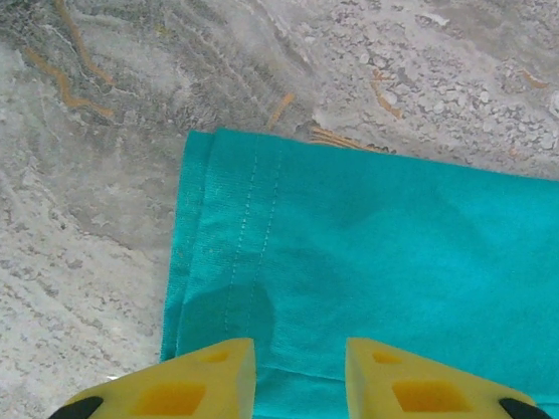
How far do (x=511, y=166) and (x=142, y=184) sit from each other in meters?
0.118

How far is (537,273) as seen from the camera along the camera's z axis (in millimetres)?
126

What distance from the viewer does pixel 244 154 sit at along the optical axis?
11.0 centimetres

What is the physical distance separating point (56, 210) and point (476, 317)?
0.133m

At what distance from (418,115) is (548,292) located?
74 mm

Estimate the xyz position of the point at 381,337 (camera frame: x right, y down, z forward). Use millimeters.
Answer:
(32, 41, 124)

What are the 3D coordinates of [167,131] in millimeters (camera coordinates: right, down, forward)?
(-33, -23, 116)

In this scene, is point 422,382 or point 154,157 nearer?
point 422,382

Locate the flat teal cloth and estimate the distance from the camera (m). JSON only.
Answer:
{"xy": [420, 242], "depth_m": 0.120}

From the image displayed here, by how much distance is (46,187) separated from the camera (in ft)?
0.375

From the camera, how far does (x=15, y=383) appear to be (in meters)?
0.118

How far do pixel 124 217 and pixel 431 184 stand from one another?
9.2 centimetres

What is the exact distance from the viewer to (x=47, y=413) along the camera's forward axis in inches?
4.69

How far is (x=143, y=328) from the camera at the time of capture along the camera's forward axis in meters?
0.120

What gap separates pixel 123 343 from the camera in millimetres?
120

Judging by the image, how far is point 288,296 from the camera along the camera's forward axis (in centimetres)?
11.9

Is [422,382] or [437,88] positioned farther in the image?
[437,88]
